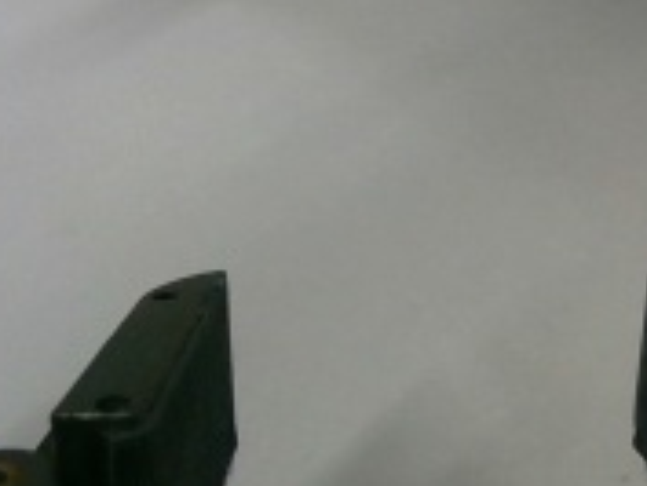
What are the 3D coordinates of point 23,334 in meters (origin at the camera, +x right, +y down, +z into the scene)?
(-0.056, 0.017, 0.152)

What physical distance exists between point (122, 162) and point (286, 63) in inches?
1.89

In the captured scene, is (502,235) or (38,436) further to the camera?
(502,235)

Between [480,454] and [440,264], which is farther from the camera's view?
[440,264]

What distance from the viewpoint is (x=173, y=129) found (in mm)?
185

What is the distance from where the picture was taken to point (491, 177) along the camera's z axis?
17.2 cm

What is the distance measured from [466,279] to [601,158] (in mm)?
47

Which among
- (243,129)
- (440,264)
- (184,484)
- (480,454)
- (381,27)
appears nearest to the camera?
(184,484)

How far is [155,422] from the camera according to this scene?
0.229 feet

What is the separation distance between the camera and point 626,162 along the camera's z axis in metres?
0.173

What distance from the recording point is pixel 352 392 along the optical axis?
141mm

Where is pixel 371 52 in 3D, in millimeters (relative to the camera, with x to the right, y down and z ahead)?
(12, -47, 200)

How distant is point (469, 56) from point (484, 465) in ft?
0.353

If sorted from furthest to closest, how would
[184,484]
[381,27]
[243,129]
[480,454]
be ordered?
[381,27] → [243,129] → [480,454] → [184,484]

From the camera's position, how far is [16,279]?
160 mm

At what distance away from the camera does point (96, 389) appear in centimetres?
7.4

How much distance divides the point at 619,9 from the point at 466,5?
0.041 meters

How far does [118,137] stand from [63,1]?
57 mm

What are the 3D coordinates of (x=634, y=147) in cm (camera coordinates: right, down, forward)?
(7.0, -2.1, 17.6)

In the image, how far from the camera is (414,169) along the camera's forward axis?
0.174m

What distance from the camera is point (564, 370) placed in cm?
14.1

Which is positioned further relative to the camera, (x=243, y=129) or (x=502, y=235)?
(x=243, y=129)
